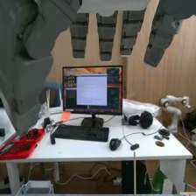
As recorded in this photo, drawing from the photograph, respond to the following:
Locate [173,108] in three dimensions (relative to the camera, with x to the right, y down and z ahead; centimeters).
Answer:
(151.0, 17.4, 241.4)

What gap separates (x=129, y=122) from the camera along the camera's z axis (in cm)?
107.2

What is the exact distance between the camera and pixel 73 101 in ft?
3.553

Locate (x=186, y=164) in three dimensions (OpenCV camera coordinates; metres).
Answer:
(1.318, 0.755, 1.789)

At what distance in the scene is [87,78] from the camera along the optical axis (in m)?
1.056

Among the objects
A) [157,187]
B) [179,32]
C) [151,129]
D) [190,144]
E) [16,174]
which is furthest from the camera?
[179,32]

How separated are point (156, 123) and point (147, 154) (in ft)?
1.383

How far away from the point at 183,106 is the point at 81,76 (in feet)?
8.485

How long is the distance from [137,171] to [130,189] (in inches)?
4.83

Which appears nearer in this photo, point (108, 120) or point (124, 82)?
point (108, 120)

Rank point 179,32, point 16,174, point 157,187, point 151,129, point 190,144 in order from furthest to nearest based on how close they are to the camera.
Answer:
point 179,32, point 190,144, point 157,187, point 151,129, point 16,174

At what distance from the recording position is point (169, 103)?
8.320 ft

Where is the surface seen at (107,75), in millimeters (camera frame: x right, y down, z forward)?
(68, -141, 1031)

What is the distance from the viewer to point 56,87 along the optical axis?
7.703 ft

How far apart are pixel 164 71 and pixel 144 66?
1.476ft

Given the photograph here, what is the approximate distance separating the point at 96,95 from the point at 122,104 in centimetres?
22.7

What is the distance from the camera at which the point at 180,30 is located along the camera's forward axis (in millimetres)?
2413

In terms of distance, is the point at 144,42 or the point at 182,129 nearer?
the point at 144,42

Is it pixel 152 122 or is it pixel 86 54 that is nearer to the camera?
pixel 152 122

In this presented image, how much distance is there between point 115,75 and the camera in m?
1.022

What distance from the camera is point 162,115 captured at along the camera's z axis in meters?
2.677

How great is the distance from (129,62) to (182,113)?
150.7 cm

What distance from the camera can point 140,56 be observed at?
94.28 inches
